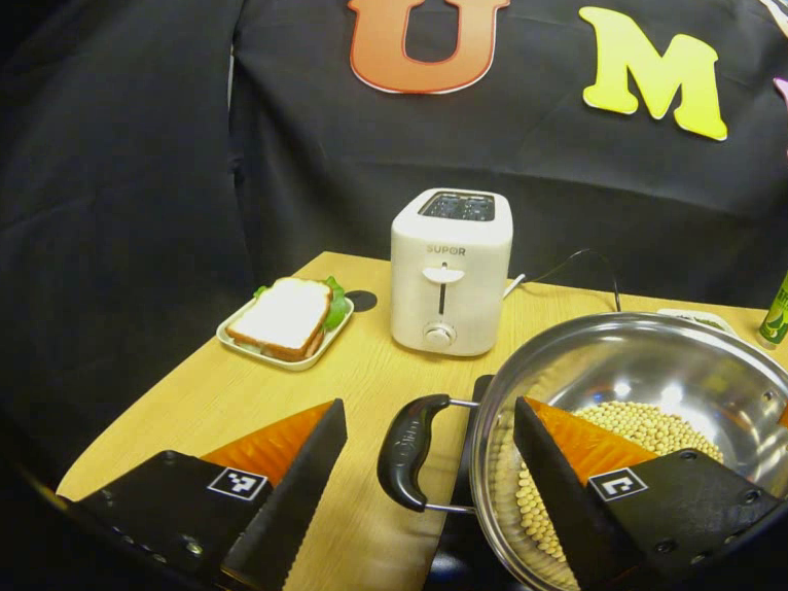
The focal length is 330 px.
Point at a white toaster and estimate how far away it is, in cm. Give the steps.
Pixel: (453, 230)
Endpoints: (391, 271), (507, 271)
Apparent span = 507 - 391 = 116 px
Physical span: about 11.1 cm
Distance = focal length * physical span / apparent span = 330 * 11.1 / 116 = 31.6 cm
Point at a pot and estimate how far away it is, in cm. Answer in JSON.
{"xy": [621, 356], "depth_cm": 22.8}
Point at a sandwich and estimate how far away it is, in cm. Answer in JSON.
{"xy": [283, 325], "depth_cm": 31.5}
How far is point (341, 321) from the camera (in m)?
0.37
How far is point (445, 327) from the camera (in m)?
0.32
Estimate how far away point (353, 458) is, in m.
0.21
